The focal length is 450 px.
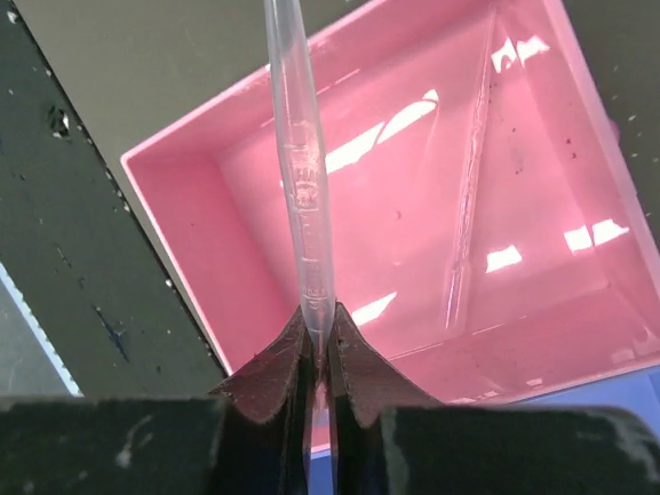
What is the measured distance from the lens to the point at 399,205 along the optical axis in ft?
0.743

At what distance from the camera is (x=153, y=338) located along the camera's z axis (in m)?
0.295

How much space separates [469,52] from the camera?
20.1 cm

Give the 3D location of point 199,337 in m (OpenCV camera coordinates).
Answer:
(-0.083, 0.058, 0.287)

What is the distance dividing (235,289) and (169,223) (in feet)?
0.149

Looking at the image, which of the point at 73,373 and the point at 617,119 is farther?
the point at 73,373

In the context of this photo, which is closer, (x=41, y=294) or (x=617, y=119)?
(x=617, y=119)

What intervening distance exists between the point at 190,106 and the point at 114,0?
7.3 cm

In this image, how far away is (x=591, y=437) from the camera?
32 millimetres

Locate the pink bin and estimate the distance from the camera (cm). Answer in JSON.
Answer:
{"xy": [232, 190], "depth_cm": 24.9}

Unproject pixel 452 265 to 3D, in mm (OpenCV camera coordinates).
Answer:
(62, 9, 226)

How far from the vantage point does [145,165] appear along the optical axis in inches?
7.67

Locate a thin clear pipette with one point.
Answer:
(297,167)

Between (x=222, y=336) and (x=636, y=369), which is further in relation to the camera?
(x=222, y=336)

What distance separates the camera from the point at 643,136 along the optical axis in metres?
0.193

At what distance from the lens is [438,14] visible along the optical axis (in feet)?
0.584

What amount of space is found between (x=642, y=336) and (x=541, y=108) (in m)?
0.103

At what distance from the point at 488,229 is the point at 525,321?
0.161 feet

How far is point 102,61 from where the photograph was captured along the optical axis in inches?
10.31
